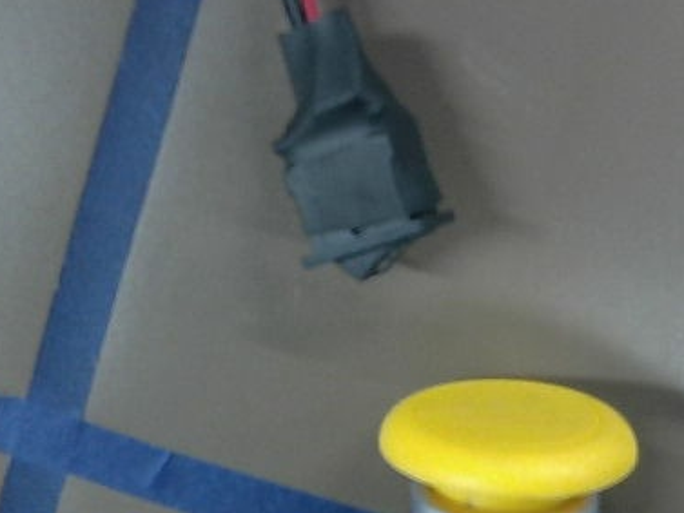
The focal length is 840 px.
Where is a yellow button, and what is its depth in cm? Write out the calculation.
Position in the image: (505, 446)
Opposite edges: (379, 441), (635, 452)
Size in the image = sqrt((635 - 379)^2 + (452 - 441)^2) = 256 px
True size ≈ 3.8 cm
Distance = focal length * true size / size in the image = 840 * 3.8 / 256 = 12.5 cm
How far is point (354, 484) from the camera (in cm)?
15.1
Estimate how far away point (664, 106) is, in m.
0.143
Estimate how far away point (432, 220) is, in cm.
12.7
